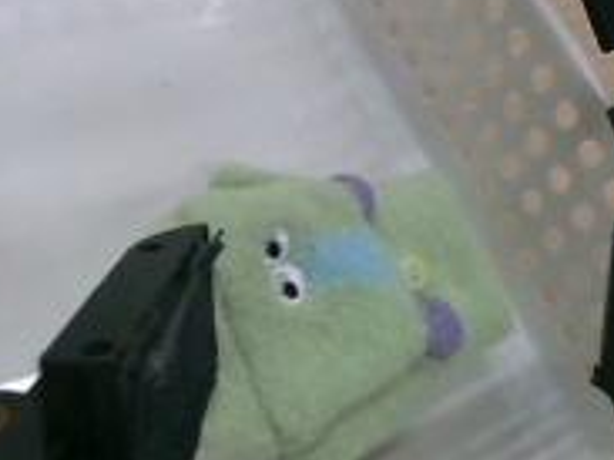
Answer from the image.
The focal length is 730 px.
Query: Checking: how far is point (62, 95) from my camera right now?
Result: Close to 249 mm.
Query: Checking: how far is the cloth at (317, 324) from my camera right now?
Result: Close to 189 mm.
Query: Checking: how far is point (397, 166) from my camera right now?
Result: Close to 282 mm.
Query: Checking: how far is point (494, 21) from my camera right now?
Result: Close to 235 mm.
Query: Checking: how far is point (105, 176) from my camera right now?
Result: Close to 241 mm.
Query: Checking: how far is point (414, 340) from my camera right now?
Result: Close to 200 mm.
